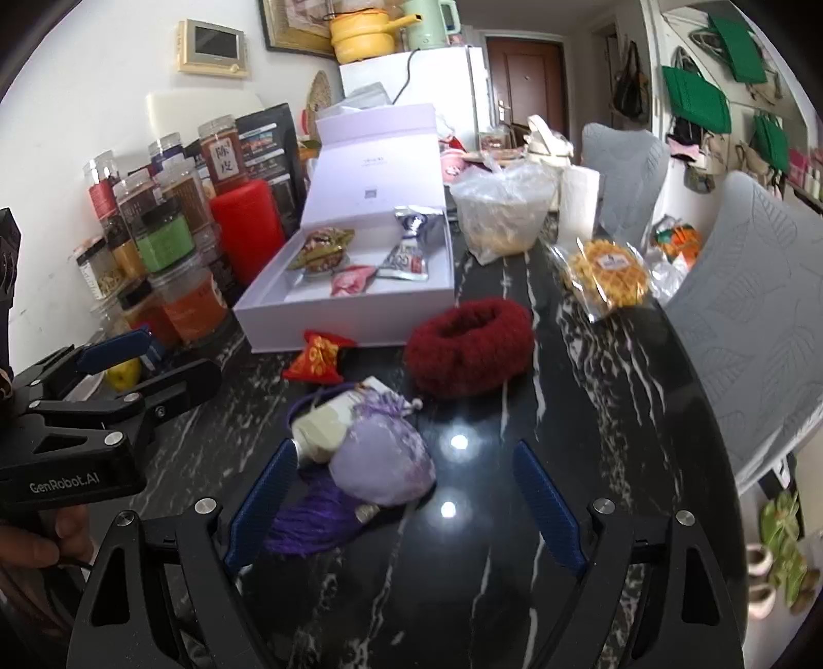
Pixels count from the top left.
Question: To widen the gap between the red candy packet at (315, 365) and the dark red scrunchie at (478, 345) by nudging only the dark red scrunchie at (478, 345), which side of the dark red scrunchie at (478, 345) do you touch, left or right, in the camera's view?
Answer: left

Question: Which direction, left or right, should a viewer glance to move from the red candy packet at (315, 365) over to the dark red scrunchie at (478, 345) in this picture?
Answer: right

